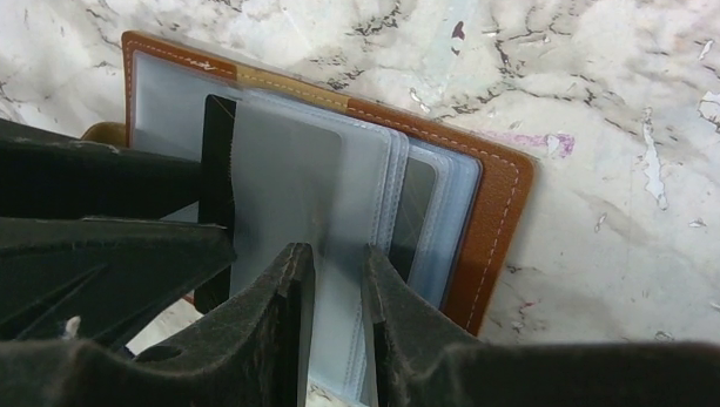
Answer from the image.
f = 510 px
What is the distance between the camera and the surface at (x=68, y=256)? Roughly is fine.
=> Somewhere near 13 centimeters.
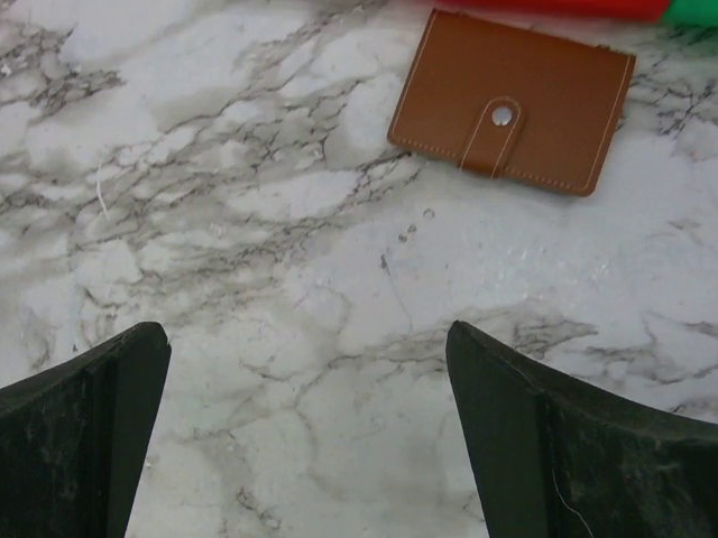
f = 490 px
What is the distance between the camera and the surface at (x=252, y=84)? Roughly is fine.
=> Somewhere near 29 centimeters.
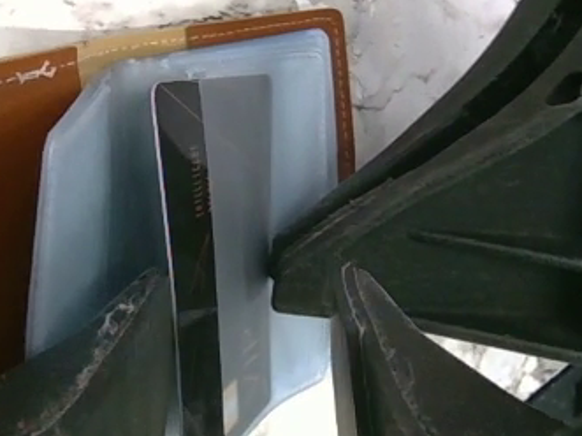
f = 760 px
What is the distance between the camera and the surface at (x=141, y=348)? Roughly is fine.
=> Somewhere near 10 centimeters.
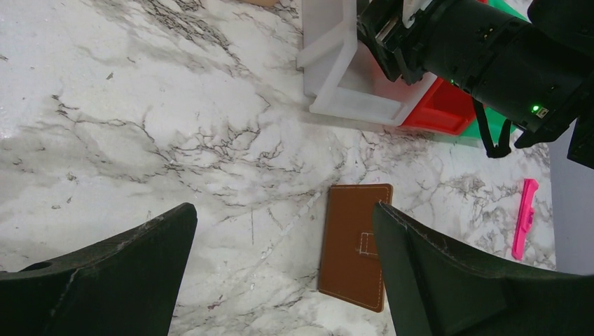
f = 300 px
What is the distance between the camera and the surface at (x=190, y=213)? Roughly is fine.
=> Somewhere near 14 centimeters.
